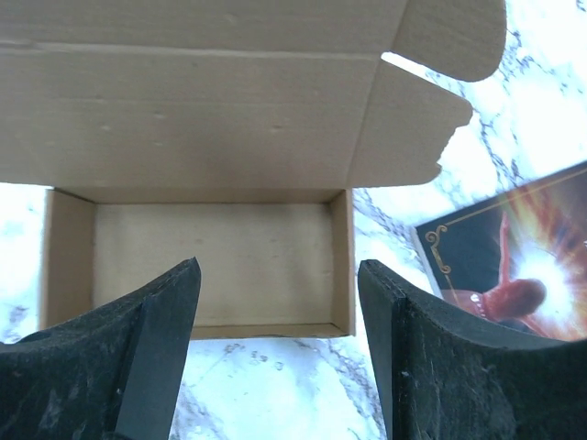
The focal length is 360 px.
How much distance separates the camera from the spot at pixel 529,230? 0.269 metres.
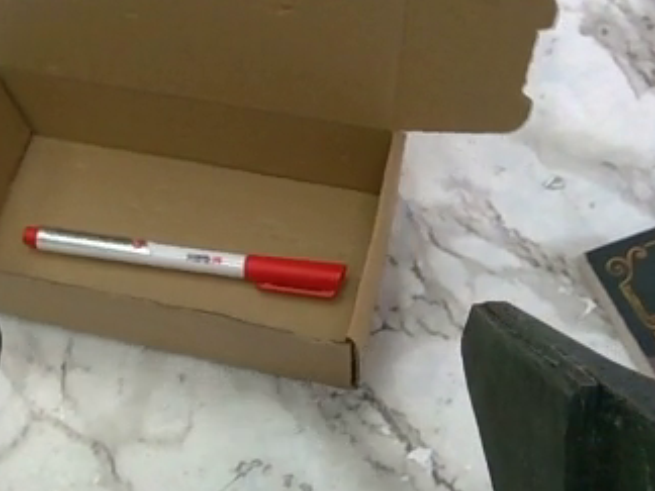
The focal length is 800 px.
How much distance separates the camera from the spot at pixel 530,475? 0.121 metres.
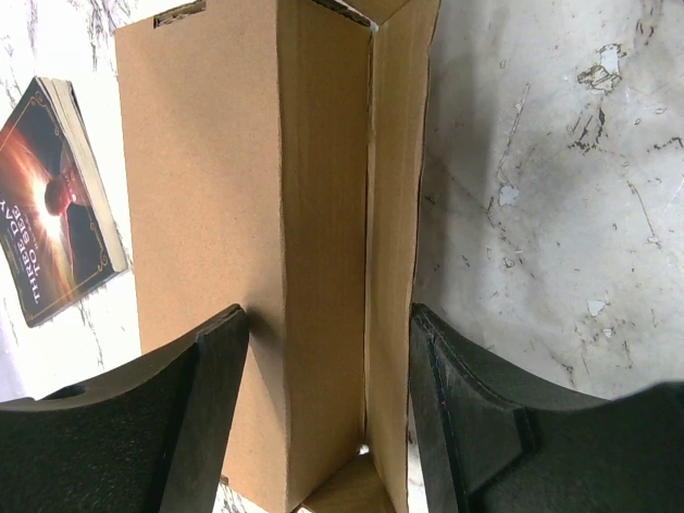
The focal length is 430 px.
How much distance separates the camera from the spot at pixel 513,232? 0.141 metres.
